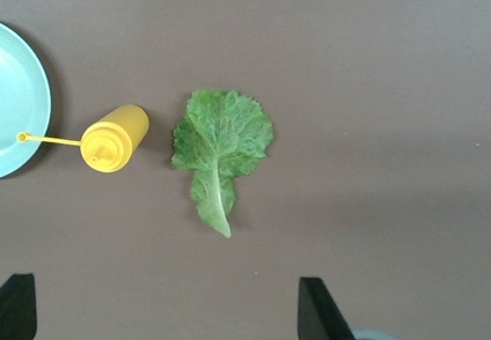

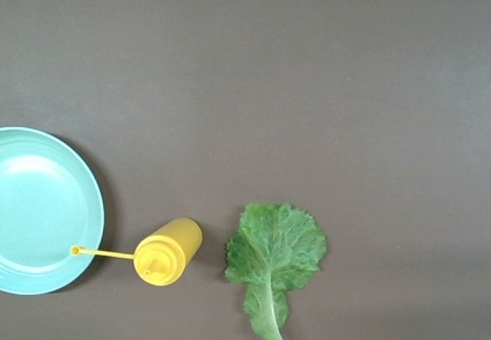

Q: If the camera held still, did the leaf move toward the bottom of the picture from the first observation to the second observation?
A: yes
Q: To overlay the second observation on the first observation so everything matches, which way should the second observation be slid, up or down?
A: up
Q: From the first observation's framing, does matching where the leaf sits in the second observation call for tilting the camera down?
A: no
